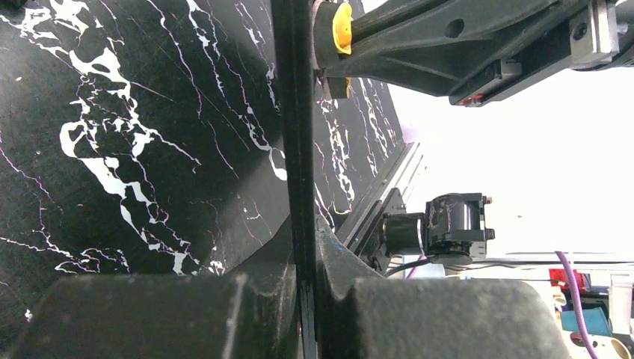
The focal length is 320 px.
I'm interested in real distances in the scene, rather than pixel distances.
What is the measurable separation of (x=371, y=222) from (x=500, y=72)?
0.328 meters

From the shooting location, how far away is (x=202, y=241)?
24.1cm

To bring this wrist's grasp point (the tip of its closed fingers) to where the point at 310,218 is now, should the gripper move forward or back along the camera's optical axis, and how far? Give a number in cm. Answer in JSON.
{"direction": "back", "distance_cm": 7.5}

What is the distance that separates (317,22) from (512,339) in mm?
165

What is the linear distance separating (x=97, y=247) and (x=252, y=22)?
24.9 centimetres

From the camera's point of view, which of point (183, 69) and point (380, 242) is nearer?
point (183, 69)

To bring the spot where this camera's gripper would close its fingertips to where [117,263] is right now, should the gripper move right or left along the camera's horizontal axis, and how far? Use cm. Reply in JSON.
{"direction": "left", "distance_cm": 11.3}

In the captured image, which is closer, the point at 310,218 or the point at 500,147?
the point at 310,218

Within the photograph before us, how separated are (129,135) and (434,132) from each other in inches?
24.40

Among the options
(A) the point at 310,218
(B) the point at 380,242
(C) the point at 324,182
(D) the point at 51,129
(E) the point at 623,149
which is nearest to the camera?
(A) the point at 310,218

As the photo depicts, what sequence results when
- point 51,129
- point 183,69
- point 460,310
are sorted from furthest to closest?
point 183,69 > point 51,129 > point 460,310

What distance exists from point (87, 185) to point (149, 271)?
0.064 meters

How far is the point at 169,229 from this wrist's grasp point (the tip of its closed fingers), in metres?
0.119

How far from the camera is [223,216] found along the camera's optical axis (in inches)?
10.26

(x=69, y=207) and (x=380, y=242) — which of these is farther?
(x=380, y=242)

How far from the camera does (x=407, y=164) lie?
64.3cm

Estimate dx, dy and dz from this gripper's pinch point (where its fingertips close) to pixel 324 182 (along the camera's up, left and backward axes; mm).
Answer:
(17, -19, -240)

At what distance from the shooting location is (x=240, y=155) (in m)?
0.284

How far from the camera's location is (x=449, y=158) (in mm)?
701

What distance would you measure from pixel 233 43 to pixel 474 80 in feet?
0.701

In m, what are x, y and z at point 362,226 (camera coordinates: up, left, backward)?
(-0.061, -0.070, -0.447)

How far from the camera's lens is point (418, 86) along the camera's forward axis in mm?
199

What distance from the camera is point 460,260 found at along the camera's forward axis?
40.7cm

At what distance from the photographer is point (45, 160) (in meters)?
0.169

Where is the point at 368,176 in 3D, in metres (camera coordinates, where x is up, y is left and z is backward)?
(0.010, -0.087, -0.492)

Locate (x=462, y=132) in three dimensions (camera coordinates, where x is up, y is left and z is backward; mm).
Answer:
(104, -312, -663)

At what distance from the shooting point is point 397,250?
46.6cm
